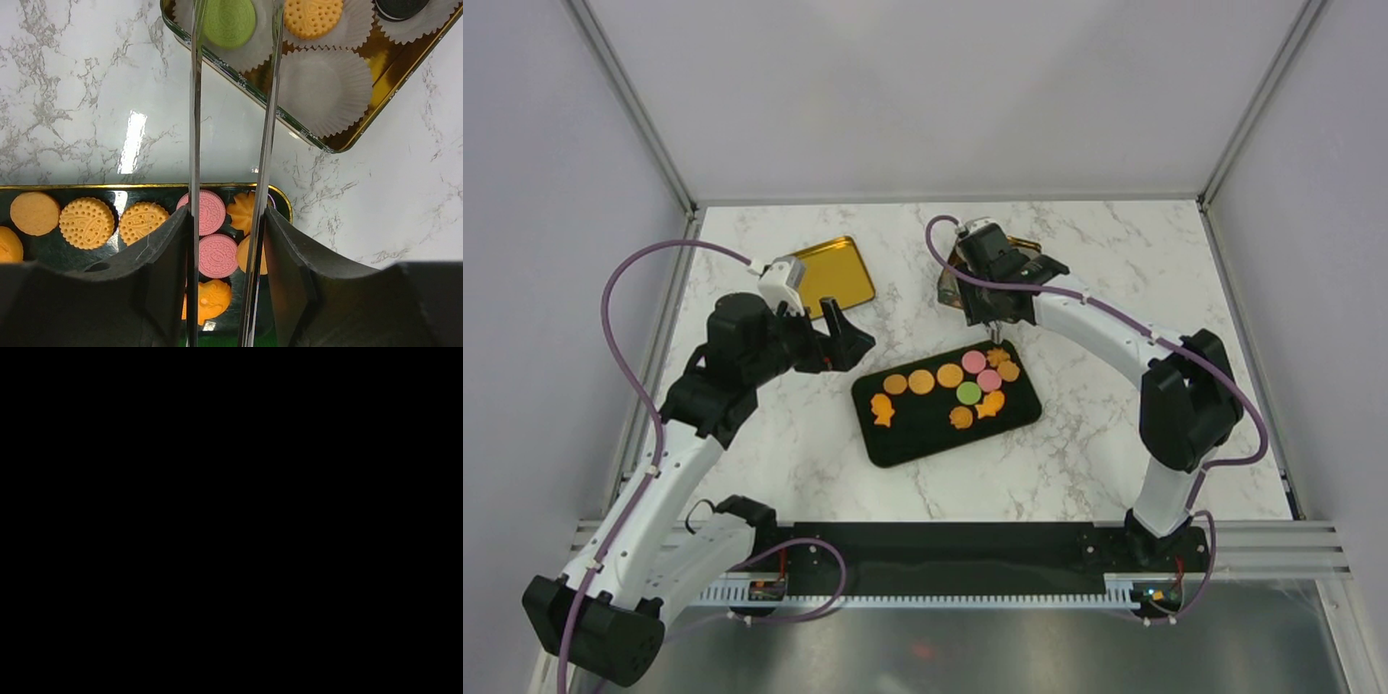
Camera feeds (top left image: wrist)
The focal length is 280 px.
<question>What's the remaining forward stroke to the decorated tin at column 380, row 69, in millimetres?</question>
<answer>approx. 123 mm</answer>
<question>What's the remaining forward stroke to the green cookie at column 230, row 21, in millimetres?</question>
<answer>approx. 158 mm</answer>
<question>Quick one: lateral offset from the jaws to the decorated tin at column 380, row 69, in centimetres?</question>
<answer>right 12.0 cm</answer>
